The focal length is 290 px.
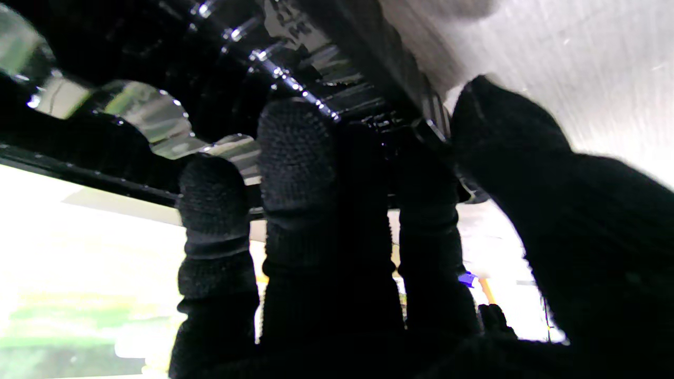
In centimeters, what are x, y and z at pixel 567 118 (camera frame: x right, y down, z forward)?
(9.0, -2.7, 11.5)

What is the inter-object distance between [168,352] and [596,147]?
0.544 meters

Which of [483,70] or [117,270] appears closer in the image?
[483,70]

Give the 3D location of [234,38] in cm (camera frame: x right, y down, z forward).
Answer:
(-3.1, -4.2, 8.1)

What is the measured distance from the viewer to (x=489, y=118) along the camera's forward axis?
7.1 centimetres

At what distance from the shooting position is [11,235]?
14.33 inches

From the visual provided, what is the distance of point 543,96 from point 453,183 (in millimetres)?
44

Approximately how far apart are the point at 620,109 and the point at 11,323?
59.6cm

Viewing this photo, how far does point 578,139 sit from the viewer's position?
129mm

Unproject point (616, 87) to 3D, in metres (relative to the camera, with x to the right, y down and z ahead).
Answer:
(0.094, -0.034, 0.097)

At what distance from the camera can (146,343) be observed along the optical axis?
41.0 centimetres

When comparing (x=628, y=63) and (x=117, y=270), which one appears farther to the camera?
(x=117, y=270)

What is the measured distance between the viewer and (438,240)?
0.117 metres

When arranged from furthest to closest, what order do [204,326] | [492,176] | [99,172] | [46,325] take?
[46,325], [99,172], [204,326], [492,176]

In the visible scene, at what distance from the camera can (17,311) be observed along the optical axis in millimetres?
348

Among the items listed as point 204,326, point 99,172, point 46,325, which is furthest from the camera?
point 46,325

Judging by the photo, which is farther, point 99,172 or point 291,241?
point 99,172

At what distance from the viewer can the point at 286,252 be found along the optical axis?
0.084 metres

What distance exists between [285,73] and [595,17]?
0.284 ft

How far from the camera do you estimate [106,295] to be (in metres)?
0.402

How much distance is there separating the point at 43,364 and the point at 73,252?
13.8 cm

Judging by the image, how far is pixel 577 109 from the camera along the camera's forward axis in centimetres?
11.0

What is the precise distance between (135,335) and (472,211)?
47.9 centimetres
